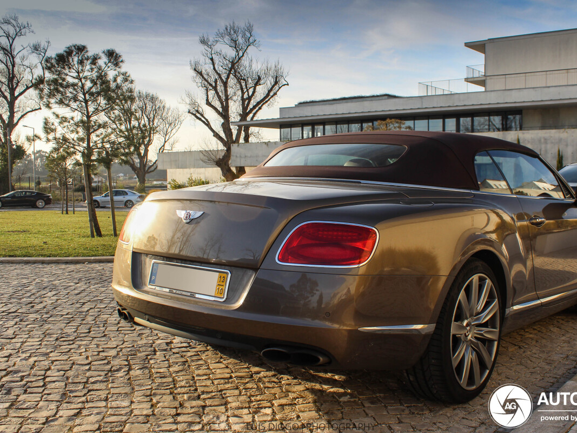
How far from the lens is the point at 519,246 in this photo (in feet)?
11.6

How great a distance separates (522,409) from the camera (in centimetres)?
298

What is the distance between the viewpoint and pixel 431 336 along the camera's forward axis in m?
2.85

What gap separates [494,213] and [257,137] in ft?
154

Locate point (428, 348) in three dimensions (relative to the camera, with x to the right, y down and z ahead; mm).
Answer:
(744, 699, 2882)

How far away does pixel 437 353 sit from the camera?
9.41 feet

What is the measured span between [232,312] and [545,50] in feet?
154

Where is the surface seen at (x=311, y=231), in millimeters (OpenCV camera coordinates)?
(110, 72, 2644)

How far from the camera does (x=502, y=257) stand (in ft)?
10.9

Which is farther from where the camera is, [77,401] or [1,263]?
[1,263]

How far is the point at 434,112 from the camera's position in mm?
37925

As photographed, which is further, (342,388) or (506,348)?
(506,348)

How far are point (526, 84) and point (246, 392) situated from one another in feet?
133

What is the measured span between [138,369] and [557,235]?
3.18m

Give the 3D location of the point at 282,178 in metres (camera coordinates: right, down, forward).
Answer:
(-0.04, -0.26, 3.79)

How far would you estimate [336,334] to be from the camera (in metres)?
2.56

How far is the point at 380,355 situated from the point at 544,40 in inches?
1847

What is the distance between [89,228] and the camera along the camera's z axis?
56.6ft

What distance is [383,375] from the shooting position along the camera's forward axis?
359 cm

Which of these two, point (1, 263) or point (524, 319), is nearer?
point (524, 319)

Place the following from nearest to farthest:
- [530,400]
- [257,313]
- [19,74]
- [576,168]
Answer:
[257,313] → [530,400] → [576,168] → [19,74]

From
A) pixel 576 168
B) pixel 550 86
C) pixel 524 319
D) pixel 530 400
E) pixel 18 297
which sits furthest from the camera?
pixel 550 86

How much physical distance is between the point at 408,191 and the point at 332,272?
92cm
